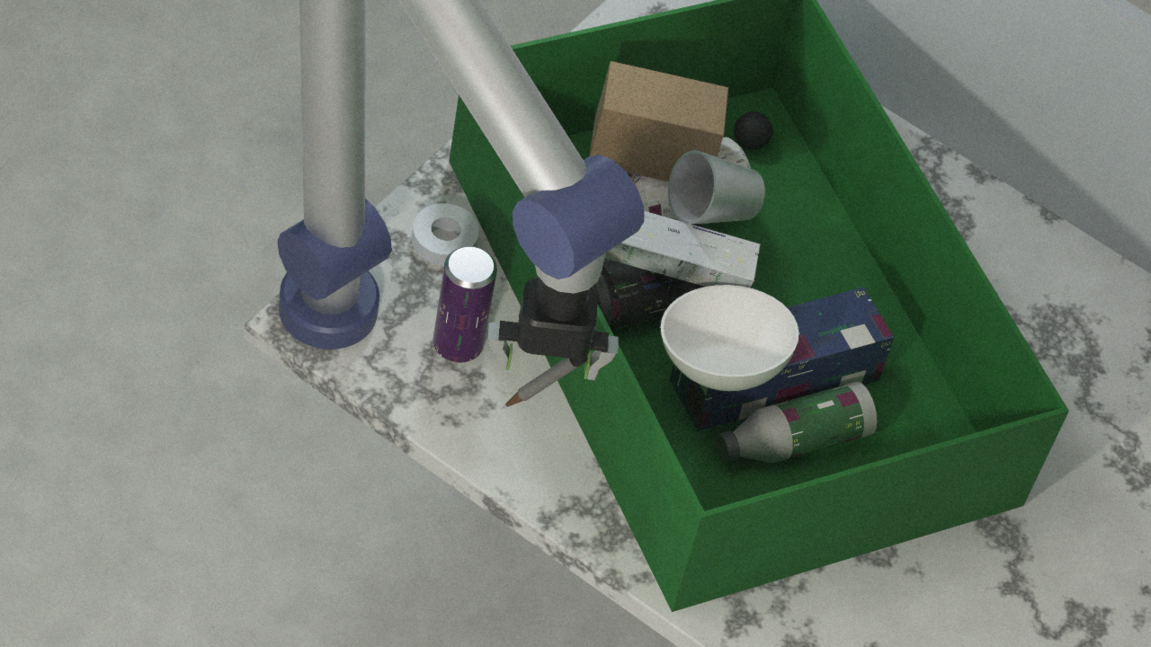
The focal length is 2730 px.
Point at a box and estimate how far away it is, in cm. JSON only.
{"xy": [656, 119], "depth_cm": 281.5}
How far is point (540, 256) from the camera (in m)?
2.361
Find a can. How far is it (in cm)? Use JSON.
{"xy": [464, 304], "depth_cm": 272.5}
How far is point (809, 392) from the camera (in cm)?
282.1
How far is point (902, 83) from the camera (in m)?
3.064
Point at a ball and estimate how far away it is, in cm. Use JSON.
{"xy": [753, 130], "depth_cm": 300.4}
